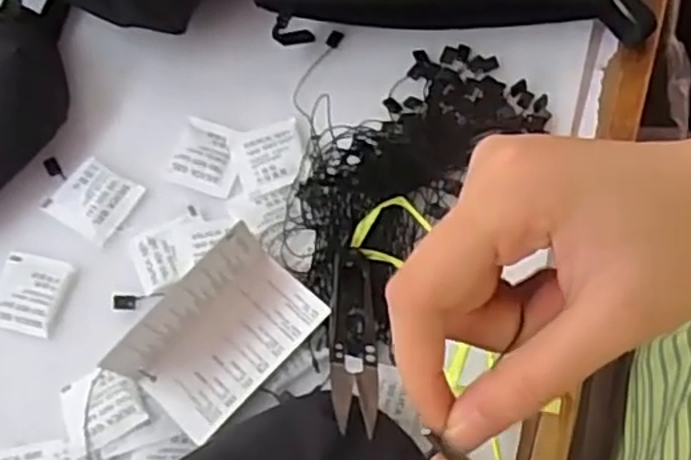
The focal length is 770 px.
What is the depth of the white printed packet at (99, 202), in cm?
41.4
